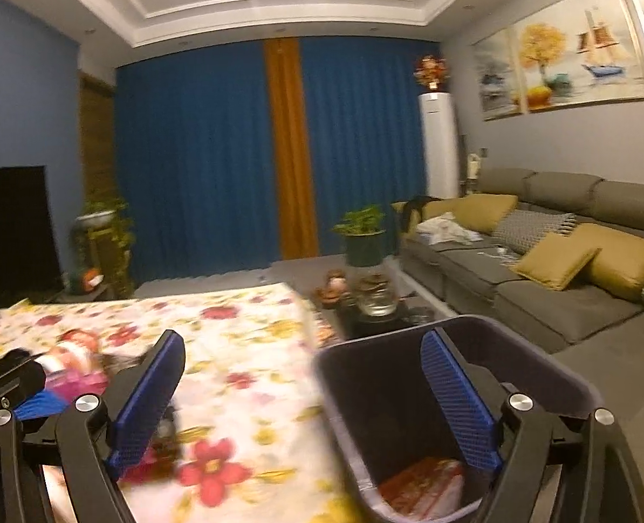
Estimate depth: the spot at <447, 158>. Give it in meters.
3.14m
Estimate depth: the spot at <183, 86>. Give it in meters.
2.92m
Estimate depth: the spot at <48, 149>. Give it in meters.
1.70m
